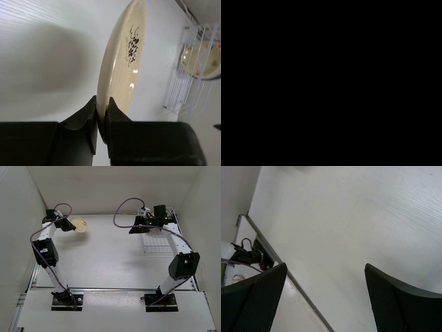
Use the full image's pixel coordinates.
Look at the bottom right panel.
Query: How far ahead of your fingertips is the metal rail at (295, 282), counting only the way the gripper faces, in mm?
Result: Approx. 161 millimetres.
Query: Need the left-right offset of the metal rail at (295, 282) wrt the fingertips. Report lengths in mm.
Result: Something like 139 millimetres left.
